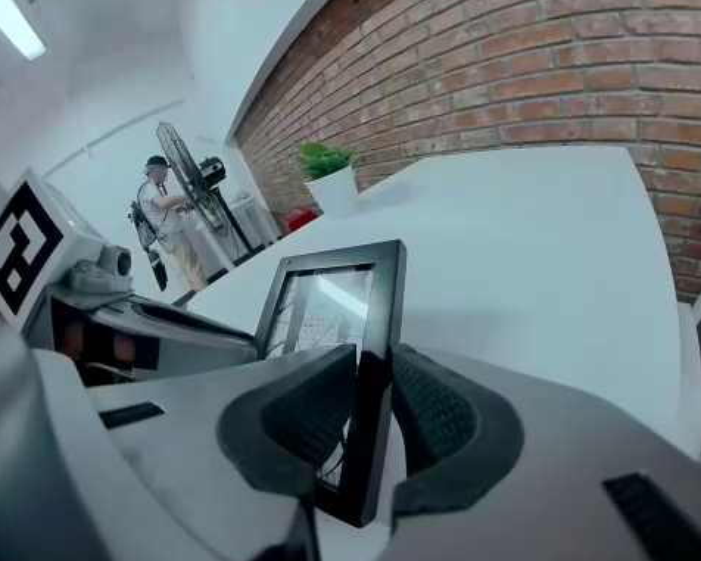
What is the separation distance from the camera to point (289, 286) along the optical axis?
0.162 meters

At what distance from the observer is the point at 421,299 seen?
202 millimetres

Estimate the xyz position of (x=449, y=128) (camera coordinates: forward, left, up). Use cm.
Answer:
(53.5, -29.7, 45.1)

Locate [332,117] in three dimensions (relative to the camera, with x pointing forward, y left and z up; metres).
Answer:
(0.874, 0.102, 0.753)

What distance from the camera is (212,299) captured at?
389 mm

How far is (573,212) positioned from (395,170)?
0.734 meters

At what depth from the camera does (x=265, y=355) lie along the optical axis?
0.151 m

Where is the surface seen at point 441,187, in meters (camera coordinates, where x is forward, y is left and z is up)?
(0.397, -0.180, 0.182)

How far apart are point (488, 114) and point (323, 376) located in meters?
0.690

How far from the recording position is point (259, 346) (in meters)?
0.153

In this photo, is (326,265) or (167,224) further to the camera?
(167,224)

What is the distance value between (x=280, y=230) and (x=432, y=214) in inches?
104.62

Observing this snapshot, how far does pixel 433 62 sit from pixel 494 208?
0.538 metres

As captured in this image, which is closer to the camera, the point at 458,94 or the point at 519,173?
the point at 519,173

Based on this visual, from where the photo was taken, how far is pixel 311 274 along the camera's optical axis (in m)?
0.155

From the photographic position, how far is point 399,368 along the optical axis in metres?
0.104

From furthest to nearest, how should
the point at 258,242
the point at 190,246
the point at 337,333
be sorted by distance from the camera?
the point at 258,242, the point at 190,246, the point at 337,333

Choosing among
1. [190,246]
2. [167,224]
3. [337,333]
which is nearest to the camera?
[337,333]

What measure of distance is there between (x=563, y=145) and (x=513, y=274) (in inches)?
19.82

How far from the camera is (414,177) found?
20.50 inches

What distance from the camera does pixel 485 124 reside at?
17.72 inches

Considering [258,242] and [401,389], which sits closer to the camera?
[401,389]

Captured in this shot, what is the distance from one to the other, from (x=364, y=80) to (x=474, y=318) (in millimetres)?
892
